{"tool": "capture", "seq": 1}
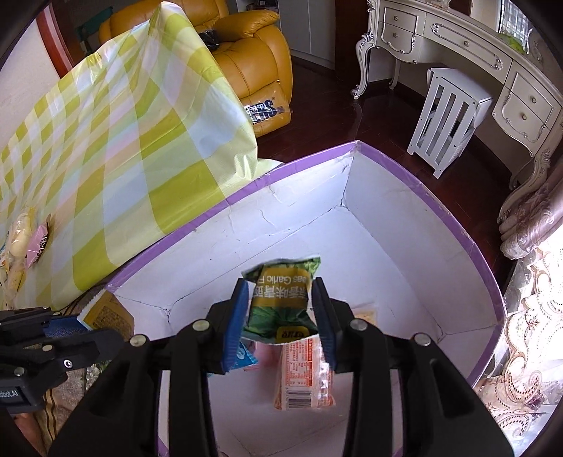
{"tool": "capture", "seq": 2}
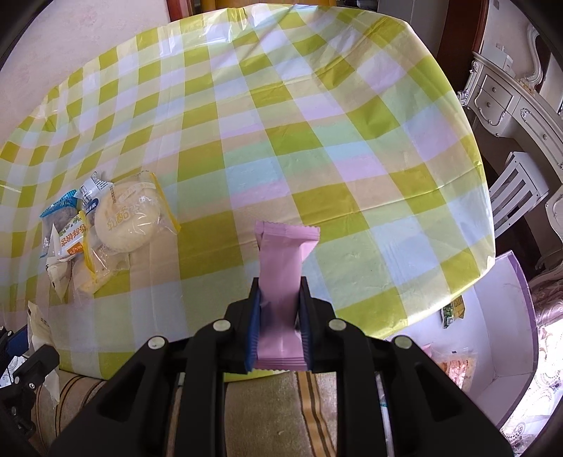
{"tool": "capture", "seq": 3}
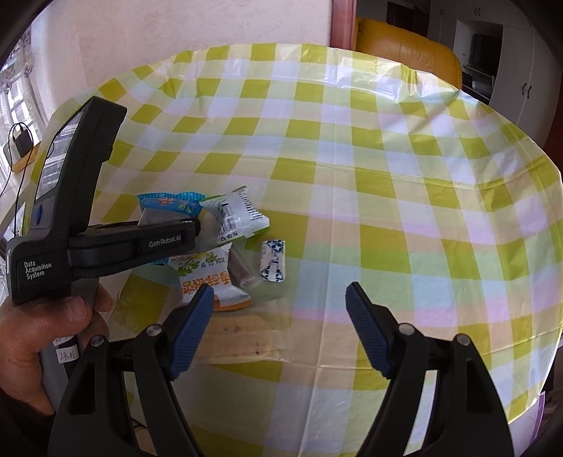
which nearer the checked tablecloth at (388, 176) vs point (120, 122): point (120, 122)
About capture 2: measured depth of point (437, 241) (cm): 17.4
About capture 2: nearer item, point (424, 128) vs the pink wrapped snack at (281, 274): pink wrapped snack at (281, 274)
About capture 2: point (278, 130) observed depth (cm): 25.0
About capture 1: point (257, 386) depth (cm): 19.7
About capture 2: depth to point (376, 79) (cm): 22.4
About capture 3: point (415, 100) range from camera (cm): 34.3
